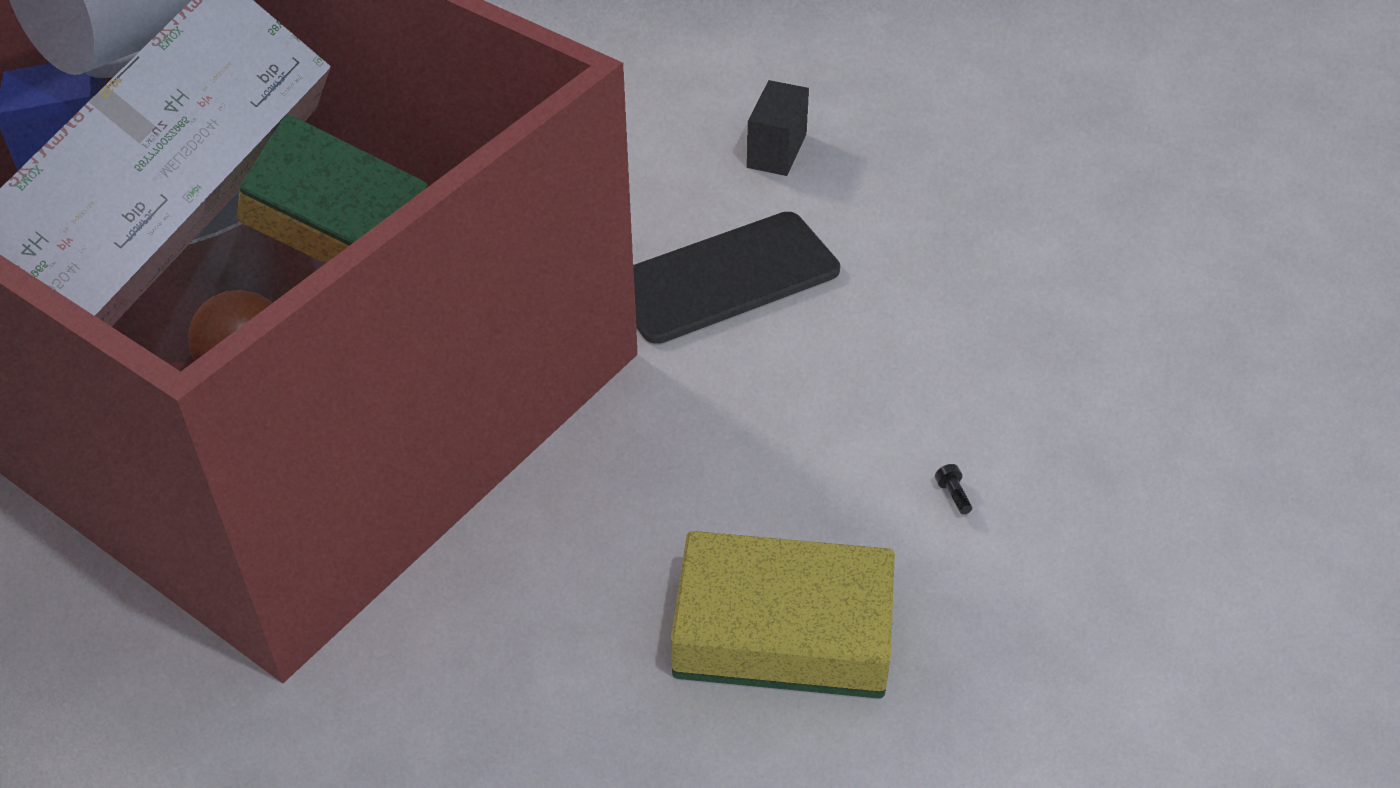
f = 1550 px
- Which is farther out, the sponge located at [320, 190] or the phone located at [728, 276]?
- The more distant is the phone.
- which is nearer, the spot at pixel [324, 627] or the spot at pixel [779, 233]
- The nearer one is the spot at pixel [324, 627].
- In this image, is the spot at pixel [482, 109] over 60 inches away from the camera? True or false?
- False.
